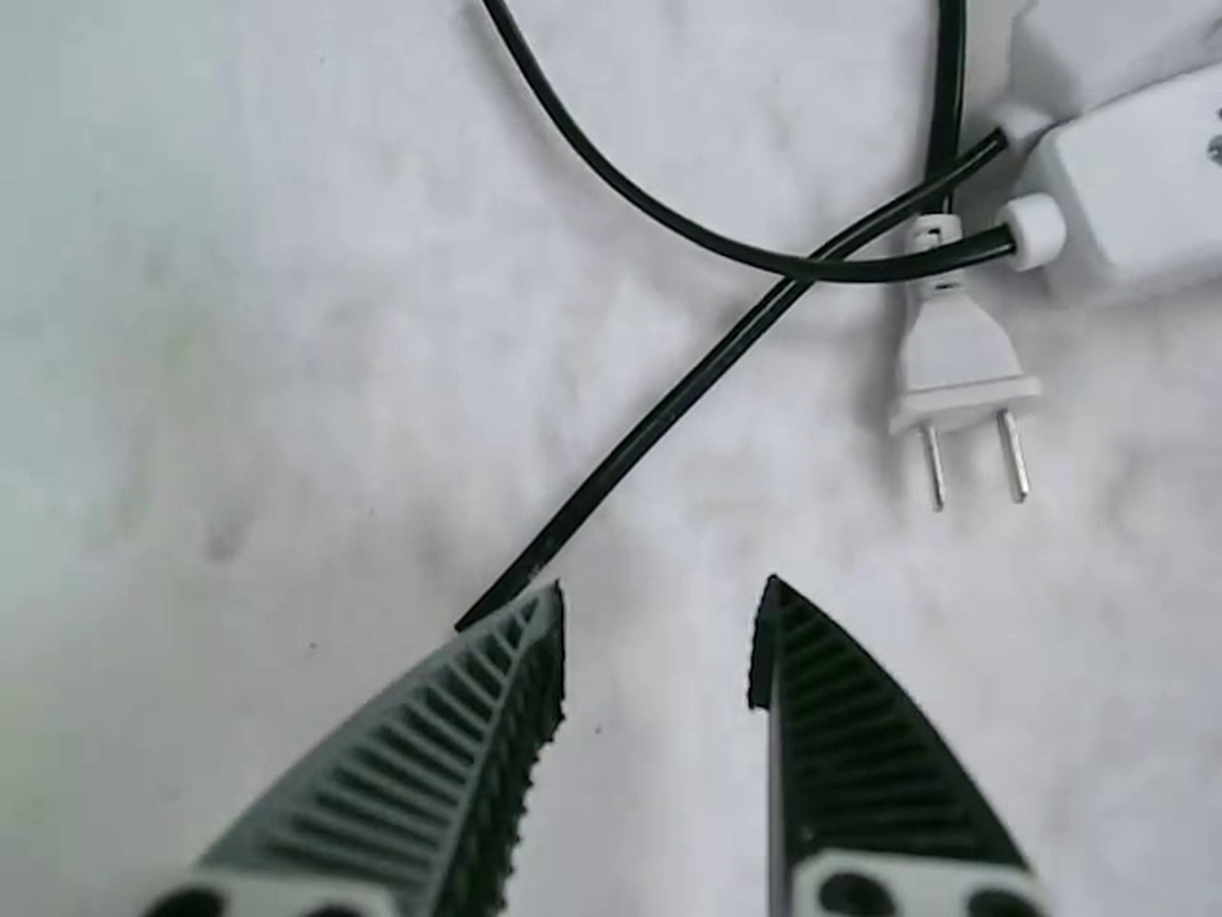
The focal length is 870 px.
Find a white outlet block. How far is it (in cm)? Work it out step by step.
Location: (1146, 172)
Endpoints: (1107, 103), (1168, 286)
Size in pixels = √((1168 - 1107)² + (286 - 103)²) = 193 px
Real size ≈ 2.6 cm
Distance = focal length × real size / size in pixels = 870 × 2.6 / 193 = 11.7 cm
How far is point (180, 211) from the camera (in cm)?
15.7
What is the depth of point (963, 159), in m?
0.13
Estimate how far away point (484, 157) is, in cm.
15.0
